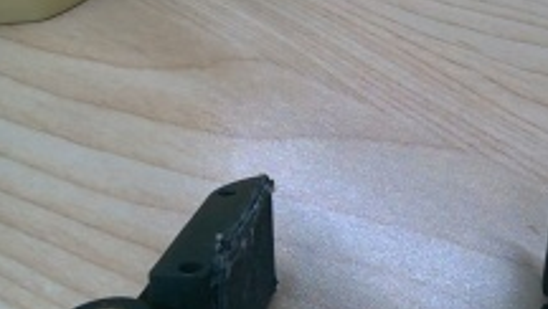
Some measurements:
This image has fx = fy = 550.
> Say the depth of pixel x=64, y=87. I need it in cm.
14.5 centimeters
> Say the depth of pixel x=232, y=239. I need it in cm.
7.5 centimeters
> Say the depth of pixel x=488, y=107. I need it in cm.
12.5 centimeters
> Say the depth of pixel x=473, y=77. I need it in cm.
13.0 centimeters
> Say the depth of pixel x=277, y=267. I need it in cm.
11.1 centimeters
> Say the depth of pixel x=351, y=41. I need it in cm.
14.2 centimeters
